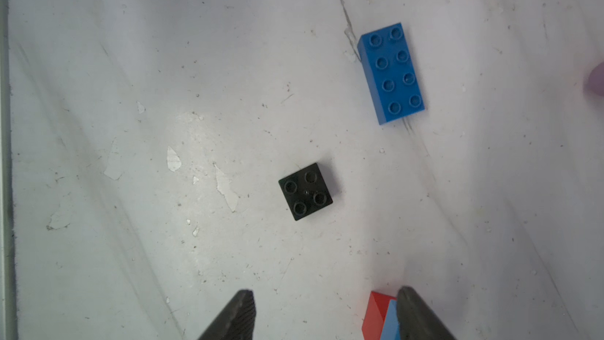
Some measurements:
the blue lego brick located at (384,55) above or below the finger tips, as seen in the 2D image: above
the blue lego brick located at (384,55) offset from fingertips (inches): 2 right; 3 up; 5 forward
